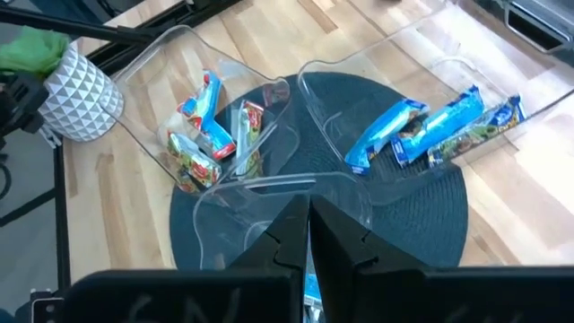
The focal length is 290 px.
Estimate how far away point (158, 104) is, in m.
0.519
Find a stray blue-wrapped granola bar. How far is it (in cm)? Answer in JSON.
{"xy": [503, 117], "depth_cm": 32.9}
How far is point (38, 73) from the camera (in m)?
0.413
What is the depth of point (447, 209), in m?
0.326
